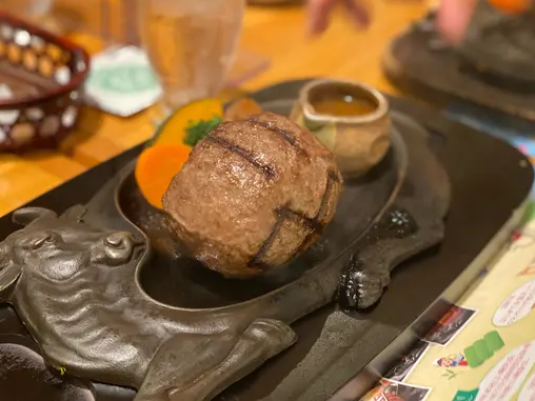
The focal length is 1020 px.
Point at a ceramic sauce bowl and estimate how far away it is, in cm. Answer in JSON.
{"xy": [347, 122], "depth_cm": 62.3}
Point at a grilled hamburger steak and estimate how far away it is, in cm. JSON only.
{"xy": [252, 195], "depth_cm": 53.3}
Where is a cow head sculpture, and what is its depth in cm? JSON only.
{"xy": [48, 251], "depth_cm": 54.6}
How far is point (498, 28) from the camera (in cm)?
86.8
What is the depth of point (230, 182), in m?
0.54
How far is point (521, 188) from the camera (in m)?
0.67
